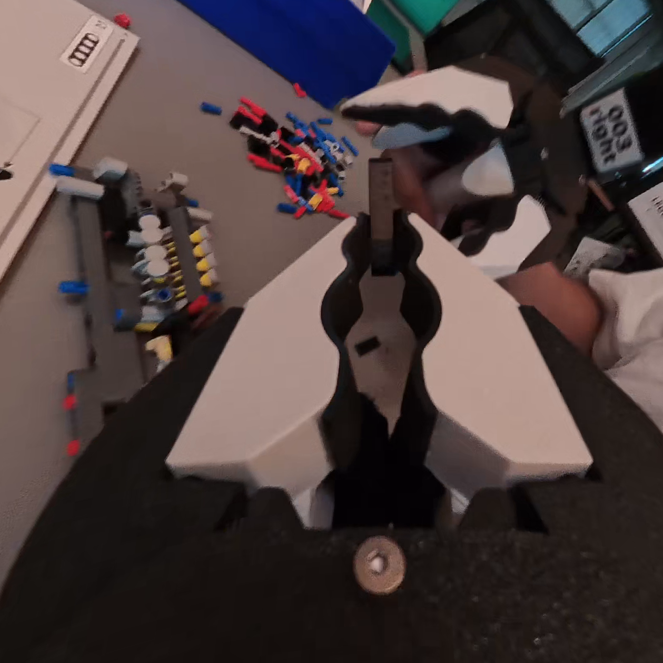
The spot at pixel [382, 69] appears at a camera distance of 39 centimeters.
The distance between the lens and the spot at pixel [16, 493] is 16 centimeters.
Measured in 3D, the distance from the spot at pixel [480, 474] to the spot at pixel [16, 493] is 16 centimeters.
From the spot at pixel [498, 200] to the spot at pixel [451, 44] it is 132 centimeters.
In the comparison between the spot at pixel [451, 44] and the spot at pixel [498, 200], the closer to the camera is the spot at pixel [498, 200].
